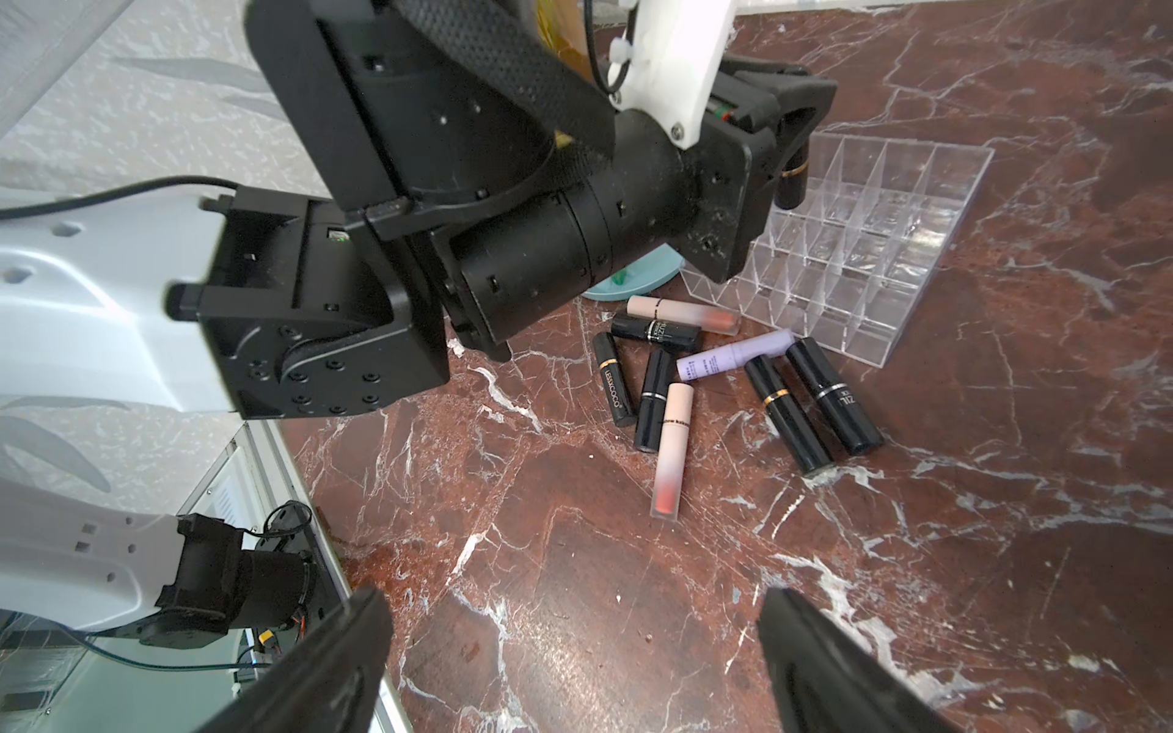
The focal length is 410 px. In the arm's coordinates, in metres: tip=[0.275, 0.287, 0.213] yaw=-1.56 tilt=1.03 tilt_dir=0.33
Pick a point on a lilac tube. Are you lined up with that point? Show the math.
Lilac tube: pixel (727, 357)
Spot straight below the gripper: (727, 607)
Error right in the image ≈ 0.028 m
Error up in the image ≈ 0.151 m
Image right, in the arm's axes = (cos(yaw), sin(yaw)) = (cos(-1.56), sin(-1.56)) = (0.011, -1.000)
Image up, in the arm's axes = (-sin(yaw), cos(yaw)) = (1.000, 0.011)
Move = error right × image right + error up × image up = 0.028 × (0.011, -1.000) + 0.151 × (1.000, 0.011) = (0.151, -0.026) m
New position = tip + move = (0.275, 0.287) + (0.151, -0.026) = (0.426, 0.261) m
Distance to move = √(0.151² + (-0.026)²) = 0.153 m
Lined up (within 0.02 m)? 0.153 ≥ 0.02, so no
